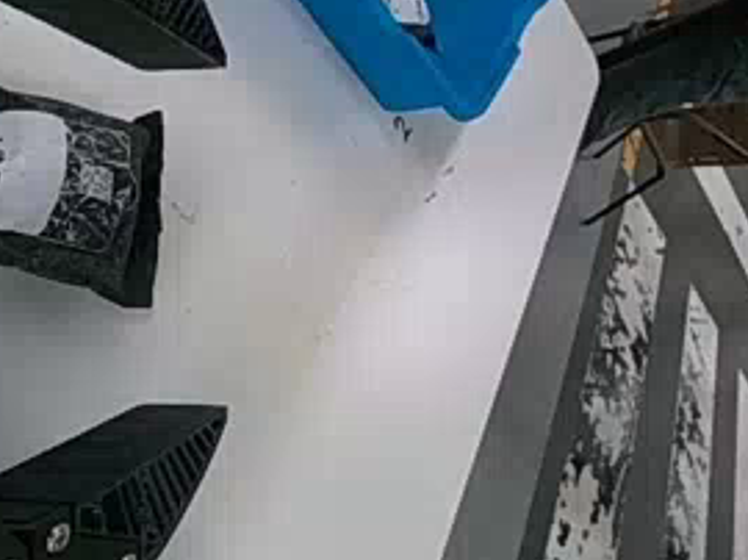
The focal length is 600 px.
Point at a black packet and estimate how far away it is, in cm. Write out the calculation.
Pixel: (48, 164)
Opposite edges: (30, 272), (61, 103)
Span in the image = sqrt((61 - 30)^2 + (272 - 103)^2) = 172 px
Physical span: about 7.1 cm
Depth = focal length * physical span / span in the image = 600 * 7.1 / 172 = 24.8 cm
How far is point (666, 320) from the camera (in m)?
2.770
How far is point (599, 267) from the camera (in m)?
2.387
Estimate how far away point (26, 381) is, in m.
0.244
